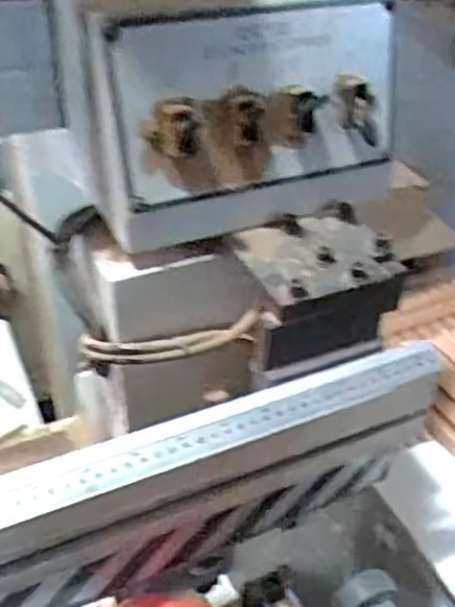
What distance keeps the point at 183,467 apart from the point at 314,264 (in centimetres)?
16.7

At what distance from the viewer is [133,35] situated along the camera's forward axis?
429 mm

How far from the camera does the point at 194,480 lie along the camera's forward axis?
45.4 cm

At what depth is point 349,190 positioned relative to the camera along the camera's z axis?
53.6 centimetres

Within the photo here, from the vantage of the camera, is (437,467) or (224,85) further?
(437,467)

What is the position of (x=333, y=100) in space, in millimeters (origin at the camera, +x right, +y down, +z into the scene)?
(74, -141, 482)

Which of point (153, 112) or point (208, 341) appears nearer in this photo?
point (153, 112)

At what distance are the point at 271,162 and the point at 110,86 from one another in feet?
0.408

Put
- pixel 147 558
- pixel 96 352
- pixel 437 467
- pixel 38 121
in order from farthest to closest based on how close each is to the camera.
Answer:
pixel 437 467, pixel 96 352, pixel 147 558, pixel 38 121

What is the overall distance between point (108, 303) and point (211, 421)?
134 mm

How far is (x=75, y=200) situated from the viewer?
1.955ft

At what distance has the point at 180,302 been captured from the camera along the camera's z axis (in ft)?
1.742

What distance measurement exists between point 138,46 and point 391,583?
1.616 feet

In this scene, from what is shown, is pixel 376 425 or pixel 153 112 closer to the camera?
pixel 153 112

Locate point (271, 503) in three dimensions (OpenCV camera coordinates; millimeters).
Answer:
(34, 155, 517)

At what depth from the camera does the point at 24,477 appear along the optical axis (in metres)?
0.417

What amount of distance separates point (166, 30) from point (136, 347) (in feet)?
0.742

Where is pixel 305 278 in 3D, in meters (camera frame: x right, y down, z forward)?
(0.054, -0.017, 0.470)

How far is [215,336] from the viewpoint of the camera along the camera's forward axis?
0.542 meters

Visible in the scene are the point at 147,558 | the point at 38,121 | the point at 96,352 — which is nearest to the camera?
the point at 38,121

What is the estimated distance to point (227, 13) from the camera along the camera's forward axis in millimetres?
449

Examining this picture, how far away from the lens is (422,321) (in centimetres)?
179.2

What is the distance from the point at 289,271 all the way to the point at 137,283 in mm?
117
